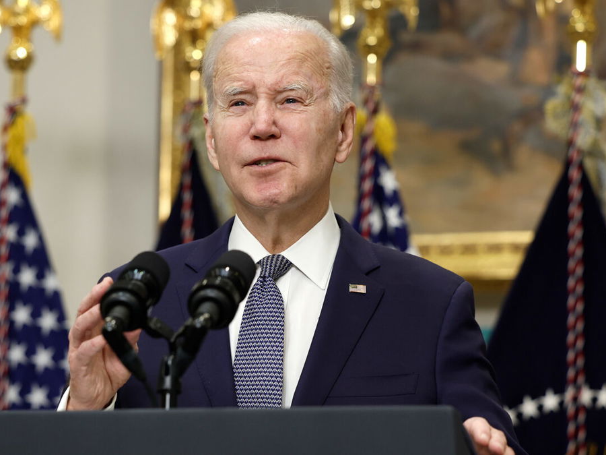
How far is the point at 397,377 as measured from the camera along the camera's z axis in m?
4.92

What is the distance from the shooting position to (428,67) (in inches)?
469

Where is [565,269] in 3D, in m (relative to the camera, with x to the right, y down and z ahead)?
(1.24, 0.20, 10.24)

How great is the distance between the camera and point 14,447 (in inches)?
128

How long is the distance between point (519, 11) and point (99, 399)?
7.43 m

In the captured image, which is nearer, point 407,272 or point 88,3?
point 407,272

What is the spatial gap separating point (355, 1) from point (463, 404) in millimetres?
6416

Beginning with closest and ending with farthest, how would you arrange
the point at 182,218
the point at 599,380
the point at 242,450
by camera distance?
the point at 242,450 < the point at 599,380 < the point at 182,218

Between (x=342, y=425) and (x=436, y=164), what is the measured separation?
869 centimetres

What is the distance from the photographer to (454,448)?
3101mm

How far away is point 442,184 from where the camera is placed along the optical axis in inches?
462

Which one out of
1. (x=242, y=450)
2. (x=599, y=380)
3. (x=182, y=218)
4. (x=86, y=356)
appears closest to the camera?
(x=242, y=450)

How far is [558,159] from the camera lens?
37.0 feet

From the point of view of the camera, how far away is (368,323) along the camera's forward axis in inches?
202

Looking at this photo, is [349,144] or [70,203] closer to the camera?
[349,144]

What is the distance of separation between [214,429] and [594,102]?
7672 mm

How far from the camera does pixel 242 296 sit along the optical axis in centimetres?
373

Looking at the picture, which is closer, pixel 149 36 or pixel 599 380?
pixel 599 380

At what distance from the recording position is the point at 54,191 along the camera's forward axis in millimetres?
12978

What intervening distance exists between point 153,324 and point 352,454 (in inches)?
27.0

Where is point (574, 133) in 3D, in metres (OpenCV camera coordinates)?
(1.29, -0.45, 10.28)

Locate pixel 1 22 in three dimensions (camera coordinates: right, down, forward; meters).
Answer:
(-1.65, -1.12, 11.83)

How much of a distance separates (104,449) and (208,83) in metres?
2.57
